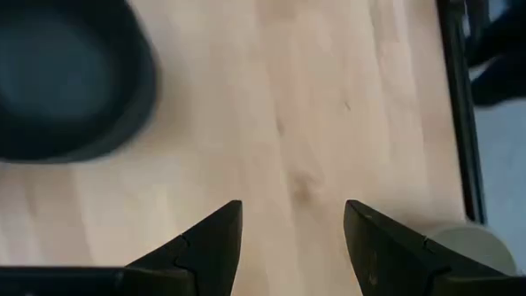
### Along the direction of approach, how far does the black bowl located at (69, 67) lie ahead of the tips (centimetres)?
18.4 centimetres.

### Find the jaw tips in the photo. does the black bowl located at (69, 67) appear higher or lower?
Higher.

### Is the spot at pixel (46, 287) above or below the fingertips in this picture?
Below.

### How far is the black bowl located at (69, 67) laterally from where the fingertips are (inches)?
7.8 inches to the left.

